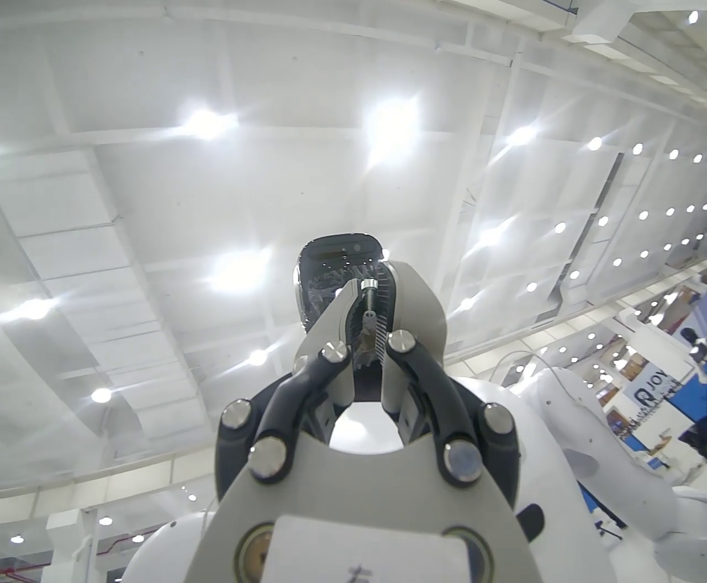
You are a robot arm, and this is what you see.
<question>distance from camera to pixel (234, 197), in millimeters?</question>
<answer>Somewhere near 2905 mm.</answer>
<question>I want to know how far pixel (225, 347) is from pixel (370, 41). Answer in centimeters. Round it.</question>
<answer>Just about 413 cm.</answer>
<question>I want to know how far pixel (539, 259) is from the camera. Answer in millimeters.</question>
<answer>Around 4783 mm.</answer>
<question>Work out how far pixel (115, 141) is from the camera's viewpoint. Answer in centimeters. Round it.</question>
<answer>Roughly 234 cm from the viewpoint.</answer>
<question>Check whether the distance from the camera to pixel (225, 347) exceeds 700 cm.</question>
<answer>nope</answer>
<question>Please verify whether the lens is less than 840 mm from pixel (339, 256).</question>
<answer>yep</answer>
